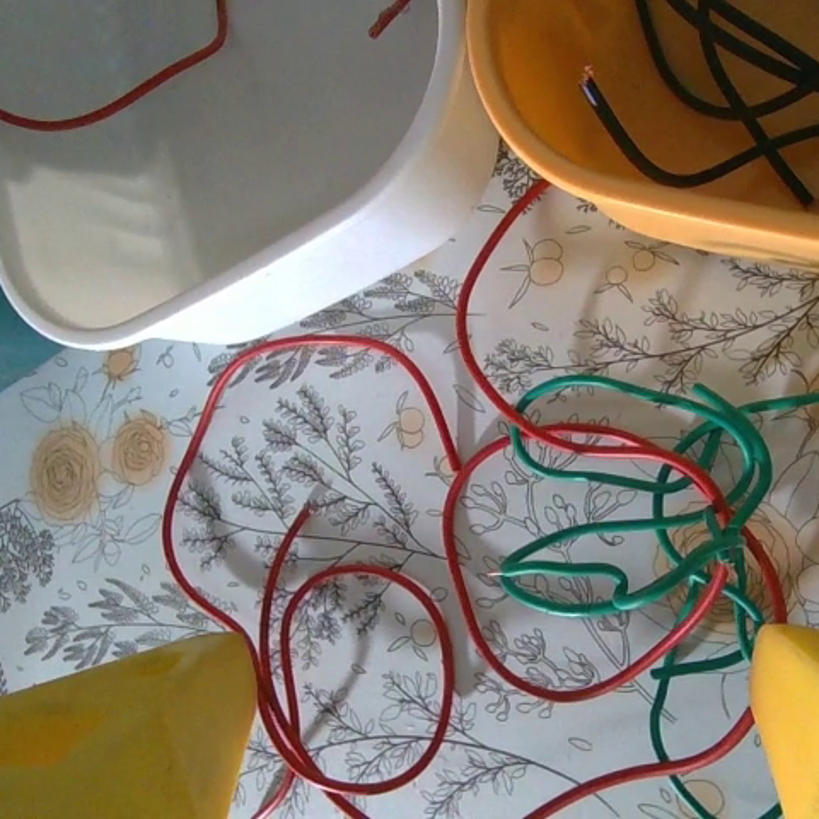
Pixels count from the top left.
- The white plastic tray at pixel (321, 154) is fixed. To meet it, should the orange tub at pixel (511, 38) go farther from the camera or closer to the camera? Reply with one of those two words.
- Farther
- To end up at the orange tub at pixel (511, 38), should the white plastic tray at pixel (321, 154) be nudged left or right?
- Right
